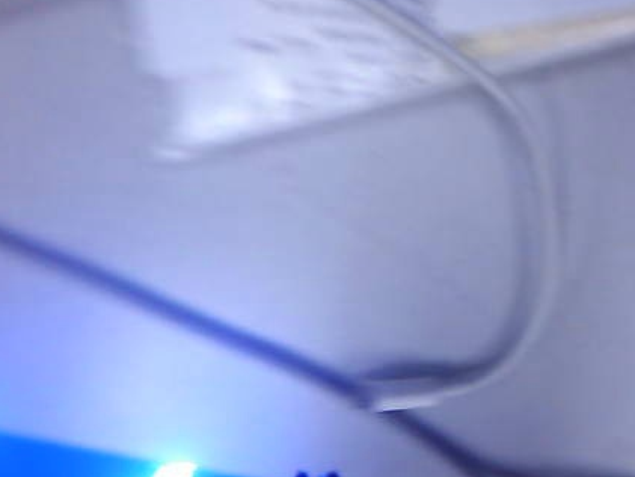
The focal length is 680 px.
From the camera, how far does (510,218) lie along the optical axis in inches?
7.71

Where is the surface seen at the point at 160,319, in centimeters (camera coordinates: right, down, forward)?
(-4.8, 2.5, 21.9)

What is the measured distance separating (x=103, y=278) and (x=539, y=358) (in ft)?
0.444

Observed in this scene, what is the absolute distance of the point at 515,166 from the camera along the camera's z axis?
0.192 m

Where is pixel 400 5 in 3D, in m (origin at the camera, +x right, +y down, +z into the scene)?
(0.022, -0.062, 0.179)

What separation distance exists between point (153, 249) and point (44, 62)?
0.204ft

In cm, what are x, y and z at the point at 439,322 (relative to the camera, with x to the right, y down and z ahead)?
(3.7, 2.5, 20.6)

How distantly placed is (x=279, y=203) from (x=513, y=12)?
0.085 meters

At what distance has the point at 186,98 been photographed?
0.653 ft

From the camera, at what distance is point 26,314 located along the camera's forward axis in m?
0.225

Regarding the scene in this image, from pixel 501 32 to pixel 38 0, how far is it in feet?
0.431

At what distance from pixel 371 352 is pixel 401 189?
2.03 inches

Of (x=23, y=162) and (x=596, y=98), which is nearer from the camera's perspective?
(x=596, y=98)

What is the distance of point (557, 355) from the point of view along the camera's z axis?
0.667 ft

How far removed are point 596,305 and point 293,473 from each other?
0.358 ft

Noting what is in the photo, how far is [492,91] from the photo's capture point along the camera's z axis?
0.608ft

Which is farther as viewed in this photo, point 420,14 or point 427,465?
point 427,465

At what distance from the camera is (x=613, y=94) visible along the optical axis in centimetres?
18.3

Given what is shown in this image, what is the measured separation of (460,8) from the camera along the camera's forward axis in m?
0.177

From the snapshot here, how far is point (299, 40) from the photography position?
0.186m
